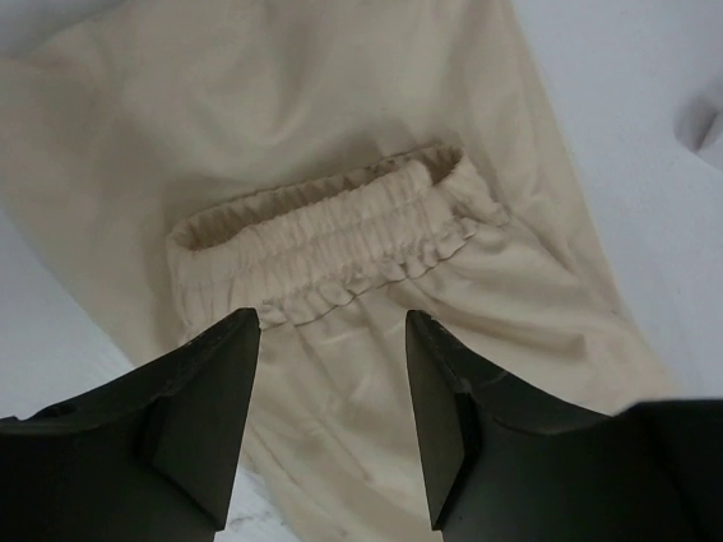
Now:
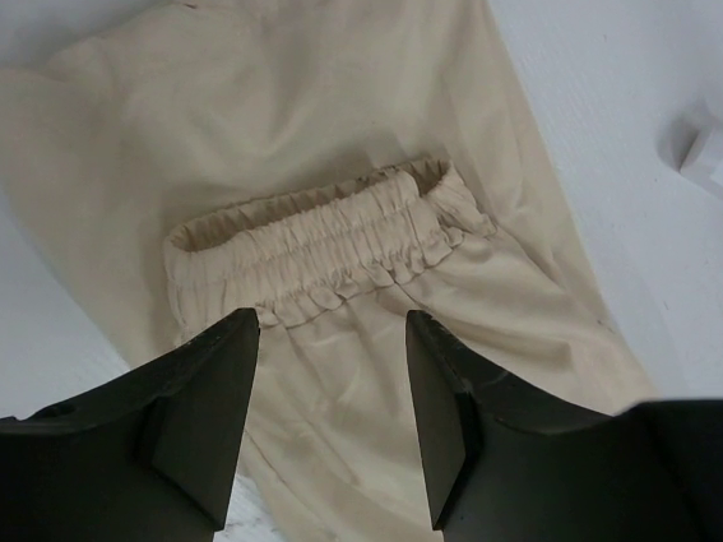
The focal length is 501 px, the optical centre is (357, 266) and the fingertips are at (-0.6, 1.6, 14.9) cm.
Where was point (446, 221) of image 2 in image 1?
[460, 211]
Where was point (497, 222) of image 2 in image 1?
[511, 211]
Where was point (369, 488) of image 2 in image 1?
[382, 484]
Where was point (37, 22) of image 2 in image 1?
[24, 6]
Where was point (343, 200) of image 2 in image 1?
[352, 192]
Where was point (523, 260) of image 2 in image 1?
[538, 250]
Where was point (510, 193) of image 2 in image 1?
[524, 180]
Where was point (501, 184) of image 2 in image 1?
[515, 171]
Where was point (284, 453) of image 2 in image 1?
[295, 452]
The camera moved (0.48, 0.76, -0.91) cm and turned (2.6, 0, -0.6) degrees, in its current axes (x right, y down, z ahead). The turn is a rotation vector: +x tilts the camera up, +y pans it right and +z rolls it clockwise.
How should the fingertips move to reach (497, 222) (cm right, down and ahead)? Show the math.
Same point in image 1: (511, 211)
Lens distortion: small
With the camera's turn undone = (511, 211) rotated by (-2.6, 0, 0.6) degrees = (511, 236)
Parallax in x = 511 - 497 = 14 px
Pixels from centre = 511 - 357 = 154 px
Depth = (focal length * move right - pixels from centre * move ahead) / parallax = (501 * 0.48 - 154 * (-0.91)) / 14 = (240.48 - (-140.14)) / 14 = 380.62 / 14 = 27.2 cm
Right of the camera = (x - centre x) * depth / focal length = (497 - 357) * 27.2 / 501 = 7.6 cm
Down from the camera = (y - centre y) * depth / focal length = (222 - 266) * 27.2 / 501 = -2.4 cm
From the fingertips = (right, down, depth) - fingertips = (7.6, -2.4, 27.2) - (-0.6, 1.6, 14.9) = (8.2, -4.0, 12.3) cm
If I closed now, would that point be between the fingertips? no
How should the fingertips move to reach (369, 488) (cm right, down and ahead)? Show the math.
Same point in image 1: (382, 484)
Lens distortion: small
With the camera's turn undone = (382, 484) rotated by (-2.6, 0, 0.6) degrees = (380, 512)
Parallax in y = 512 - 488 = 24 px
Pixels from centre = 512 - 266 = 246 px
Depth = (focal length * move down - pixels from centre * move ahead) / parallax = (501 * 0.76 - 246 * (-0.91)) / 24 = (380.76 - (-223.86)) / 24 = 604.62 / 24 = 25.2 cm
Right of the camera = (x - centre x) * depth / focal length = (369 - 357) * 25.2 / 501 = 0.6 cm
Down from the camera = (y - centre y) * depth / focal length = (488 - 266) * 25.2 / 501 = 11.2 cm
From the fingertips = (right, down, depth) - fingertips = (0.6, 11.2, 25.2) - (-0.6, 1.6, 14.9) = (1.2, 9.6, 10.3) cm
If I closed now, would that point be between the fingertips? no
